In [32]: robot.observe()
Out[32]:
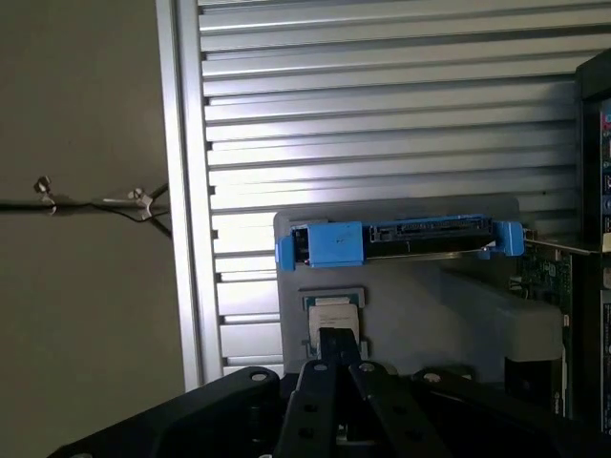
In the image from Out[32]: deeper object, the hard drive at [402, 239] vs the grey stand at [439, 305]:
The grey stand
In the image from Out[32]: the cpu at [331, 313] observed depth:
31.8 cm
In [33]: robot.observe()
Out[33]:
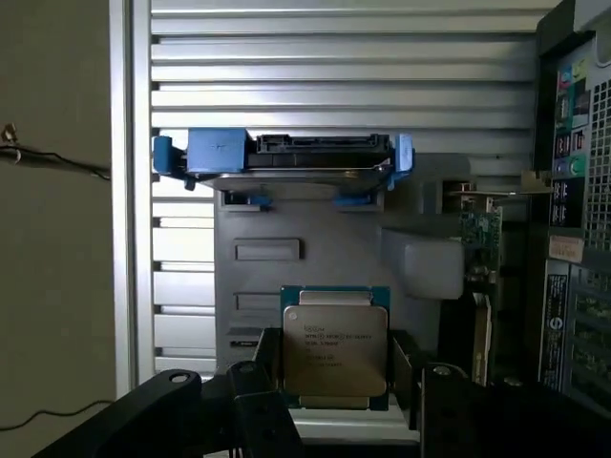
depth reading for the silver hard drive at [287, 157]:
17.0 cm
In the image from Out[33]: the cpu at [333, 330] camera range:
13.8 cm
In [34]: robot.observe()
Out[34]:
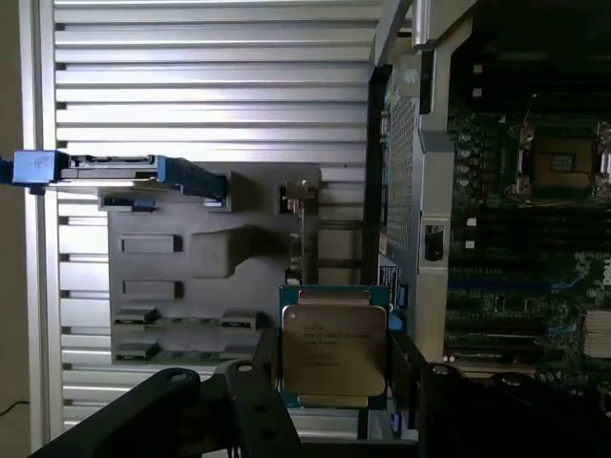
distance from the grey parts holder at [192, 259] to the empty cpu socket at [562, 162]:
33.8 cm
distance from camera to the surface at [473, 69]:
33.1 cm
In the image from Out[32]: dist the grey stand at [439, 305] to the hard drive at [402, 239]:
17.5 cm
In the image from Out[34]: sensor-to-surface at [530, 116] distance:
34.6 cm
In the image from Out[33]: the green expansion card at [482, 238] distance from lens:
25.4 cm
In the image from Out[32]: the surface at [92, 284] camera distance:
118.5 cm
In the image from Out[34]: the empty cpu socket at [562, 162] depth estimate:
34.4 cm
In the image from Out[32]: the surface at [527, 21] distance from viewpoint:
32.0 cm
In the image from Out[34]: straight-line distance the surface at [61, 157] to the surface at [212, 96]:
18.2 cm
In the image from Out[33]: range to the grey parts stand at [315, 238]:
31.9 cm
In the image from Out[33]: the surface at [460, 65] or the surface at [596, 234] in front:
The surface at [596, 234]
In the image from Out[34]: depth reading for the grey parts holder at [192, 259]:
23.9 cm
